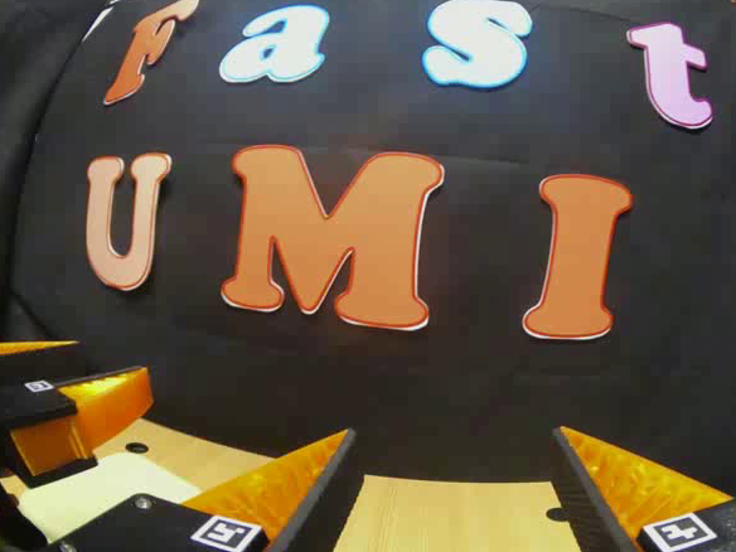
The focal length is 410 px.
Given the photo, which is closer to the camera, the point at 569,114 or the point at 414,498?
the point at 569,114

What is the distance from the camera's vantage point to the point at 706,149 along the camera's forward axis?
0.499 meters

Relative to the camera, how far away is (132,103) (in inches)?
28.27

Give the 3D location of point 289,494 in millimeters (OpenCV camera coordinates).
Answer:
(-27, 74, 104)

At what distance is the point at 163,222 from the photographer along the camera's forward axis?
2.298 feet

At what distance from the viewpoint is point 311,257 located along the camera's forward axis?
63.9cm

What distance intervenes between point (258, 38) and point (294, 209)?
0.430m

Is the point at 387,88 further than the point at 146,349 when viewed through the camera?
No

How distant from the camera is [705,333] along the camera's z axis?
1.741 ft

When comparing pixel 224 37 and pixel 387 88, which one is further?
pixel 224 37

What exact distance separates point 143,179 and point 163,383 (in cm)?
46.0

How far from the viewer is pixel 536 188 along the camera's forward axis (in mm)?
569

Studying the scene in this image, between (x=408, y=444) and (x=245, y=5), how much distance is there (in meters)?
1.062

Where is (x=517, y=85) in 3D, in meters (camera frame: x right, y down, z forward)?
(0.232, -0.358, 0.562)

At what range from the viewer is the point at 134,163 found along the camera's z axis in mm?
706

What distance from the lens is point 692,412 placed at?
1.788 feet

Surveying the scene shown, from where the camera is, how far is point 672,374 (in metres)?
0.551

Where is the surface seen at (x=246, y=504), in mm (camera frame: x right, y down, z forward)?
(-39, 74, 96)

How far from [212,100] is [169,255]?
1.116 ft

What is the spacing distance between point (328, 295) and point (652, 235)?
547mm

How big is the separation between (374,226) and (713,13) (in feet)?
3.072
